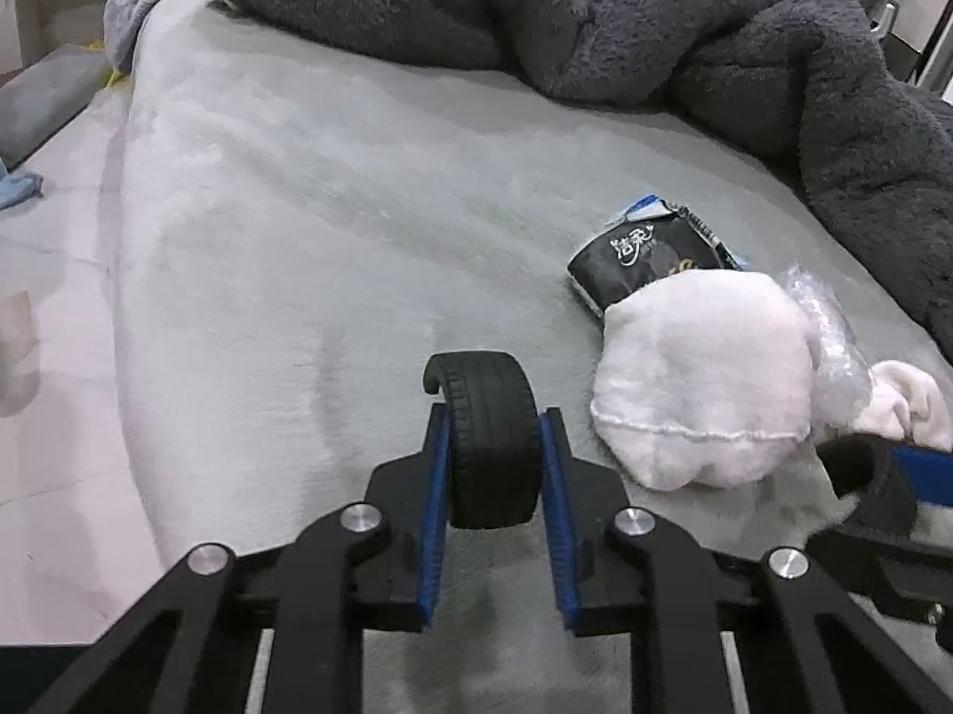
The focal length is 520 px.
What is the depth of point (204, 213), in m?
0.210
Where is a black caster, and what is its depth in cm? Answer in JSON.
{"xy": [487, 396], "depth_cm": 11.5}
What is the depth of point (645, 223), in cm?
20.1
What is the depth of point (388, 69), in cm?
32.8
